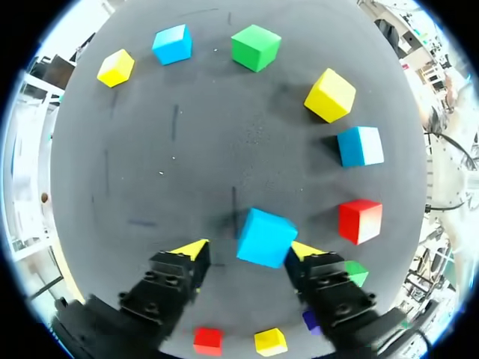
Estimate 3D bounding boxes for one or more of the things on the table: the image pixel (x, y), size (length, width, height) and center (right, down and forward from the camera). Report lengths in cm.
yellow cube: [331, 97], [3.5, 3.2, 3.2], [7.2, -6.8, 10.2] cm
red cube: [359, 220], [3.4, 3.2, 3.0], [10.3, 3.4, 10.5] cm

